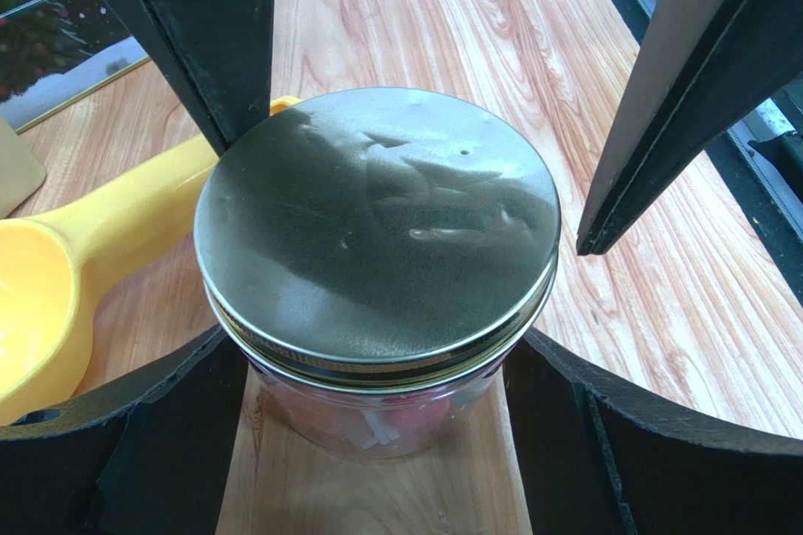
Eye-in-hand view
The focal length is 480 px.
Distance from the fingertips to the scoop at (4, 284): 0.113m.
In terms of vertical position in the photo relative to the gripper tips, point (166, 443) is further down.
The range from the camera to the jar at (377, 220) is 0.101m.
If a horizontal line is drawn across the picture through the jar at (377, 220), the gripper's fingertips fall below it.
